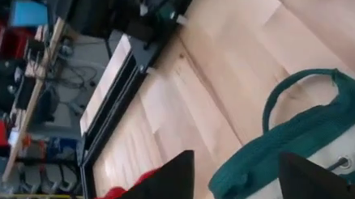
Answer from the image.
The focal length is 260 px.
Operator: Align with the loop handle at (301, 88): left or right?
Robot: right
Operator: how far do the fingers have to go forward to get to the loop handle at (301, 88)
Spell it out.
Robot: fifteen centimetres
